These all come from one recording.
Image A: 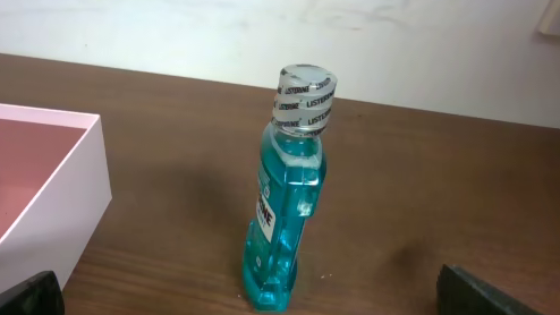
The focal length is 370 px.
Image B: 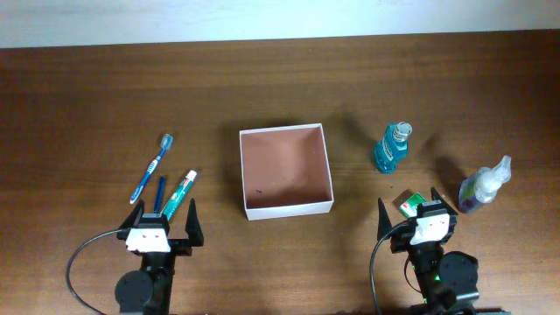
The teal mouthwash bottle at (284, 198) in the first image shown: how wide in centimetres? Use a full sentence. The teal mouthwash bottle at (284, 198) in the first image shown has a width of 3.7 centimeters.
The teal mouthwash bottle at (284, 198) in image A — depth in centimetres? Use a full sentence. Seen from the camera, the teal mouthwash bottle at (284, 198) in image A lies at a depth of 21.1 centimeters.
